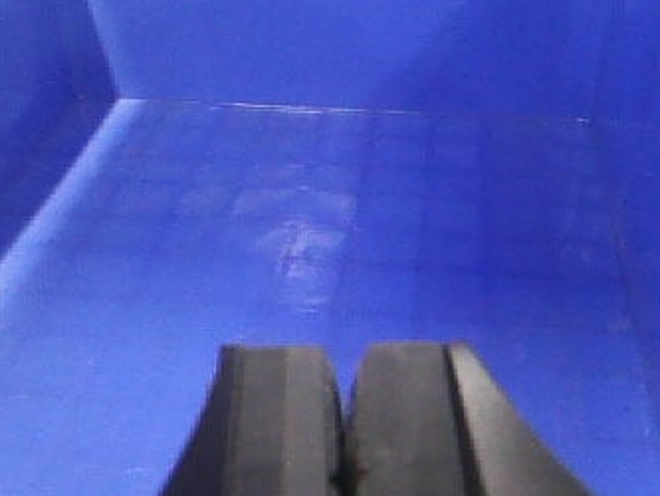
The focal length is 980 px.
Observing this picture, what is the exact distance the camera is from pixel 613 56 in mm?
507

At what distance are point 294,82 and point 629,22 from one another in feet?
0.646

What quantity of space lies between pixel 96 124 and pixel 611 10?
29.9cm

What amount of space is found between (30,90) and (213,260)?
15.9cm

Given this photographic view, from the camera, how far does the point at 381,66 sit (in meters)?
0.561

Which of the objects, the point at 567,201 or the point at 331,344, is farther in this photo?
the point at 567,201

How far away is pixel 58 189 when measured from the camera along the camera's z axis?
0.510 m

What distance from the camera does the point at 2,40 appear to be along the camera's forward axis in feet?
1.618

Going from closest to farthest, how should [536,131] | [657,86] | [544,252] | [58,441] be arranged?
[58,441] < [657,86] < [544,252] < [536,131]

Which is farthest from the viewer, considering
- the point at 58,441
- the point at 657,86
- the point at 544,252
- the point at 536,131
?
the point at 536,131

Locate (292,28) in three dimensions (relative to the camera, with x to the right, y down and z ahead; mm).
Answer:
(-22, -127, 555)

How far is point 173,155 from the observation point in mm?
537

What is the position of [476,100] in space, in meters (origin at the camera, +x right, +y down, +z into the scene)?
(0.086, -0.086, 0.565)

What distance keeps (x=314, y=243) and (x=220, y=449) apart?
1.237 feet

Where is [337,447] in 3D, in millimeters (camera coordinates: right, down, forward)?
(1, 18, 93)

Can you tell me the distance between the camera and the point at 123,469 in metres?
0.361

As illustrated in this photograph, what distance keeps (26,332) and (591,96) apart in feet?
1.088

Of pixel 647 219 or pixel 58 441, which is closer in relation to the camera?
pixel 58 441

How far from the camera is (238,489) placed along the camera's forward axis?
8.7 centimetres

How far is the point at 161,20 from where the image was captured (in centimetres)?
56.3

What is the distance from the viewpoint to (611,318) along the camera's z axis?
423 mm

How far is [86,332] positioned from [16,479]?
0.077m
